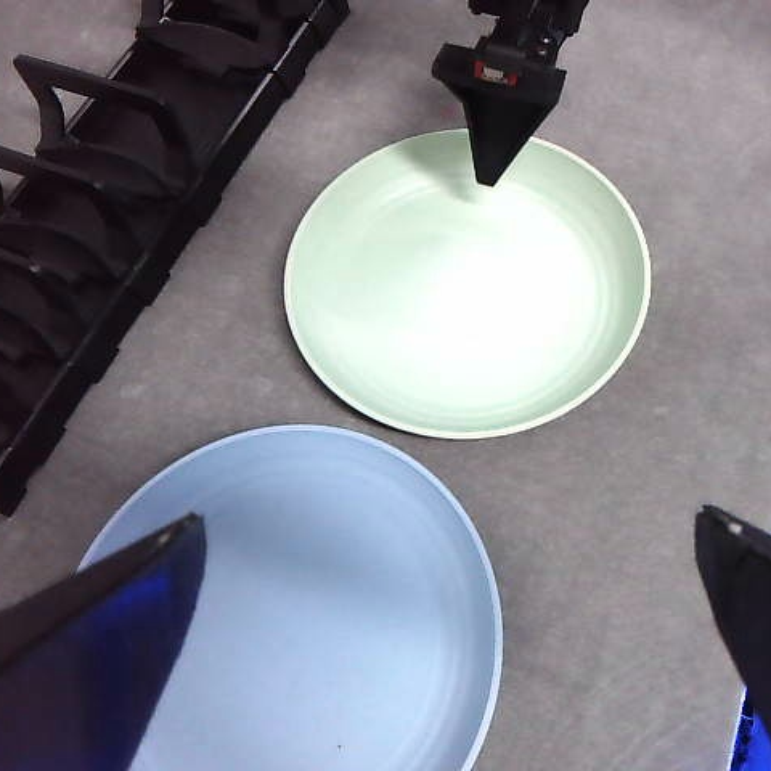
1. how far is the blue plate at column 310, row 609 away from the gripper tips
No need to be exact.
0.23 metres.
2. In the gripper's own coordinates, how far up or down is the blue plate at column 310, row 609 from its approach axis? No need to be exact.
Down by 0.15 metres.
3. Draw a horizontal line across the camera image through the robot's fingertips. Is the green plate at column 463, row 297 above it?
Yes.
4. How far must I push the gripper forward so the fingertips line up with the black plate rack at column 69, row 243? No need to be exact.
0.31 metres.
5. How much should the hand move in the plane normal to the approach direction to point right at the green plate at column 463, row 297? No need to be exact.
Right by 0.01 metres and down by 0.03 metres.
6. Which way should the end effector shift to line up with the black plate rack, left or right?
Left.
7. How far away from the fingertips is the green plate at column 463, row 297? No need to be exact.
0.30 metres.
